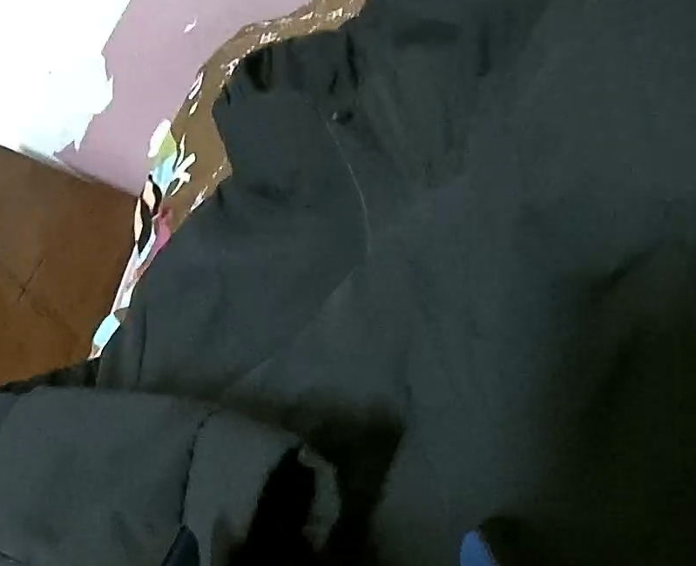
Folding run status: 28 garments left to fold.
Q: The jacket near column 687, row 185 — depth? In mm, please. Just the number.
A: 130
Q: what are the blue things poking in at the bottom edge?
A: Gripper fingertips
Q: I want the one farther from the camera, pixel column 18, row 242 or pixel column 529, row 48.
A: pixel column 18, row 242
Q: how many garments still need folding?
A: There are 28 garments left to fold.
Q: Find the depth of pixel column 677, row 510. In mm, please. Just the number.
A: 91
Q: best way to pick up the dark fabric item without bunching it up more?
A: Pinch an edge and lift slowly
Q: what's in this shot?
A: A close view of a crumpled dark garment lying over a brown surface with a colorful patterned edge, with two blue gripper tips at the bottom.
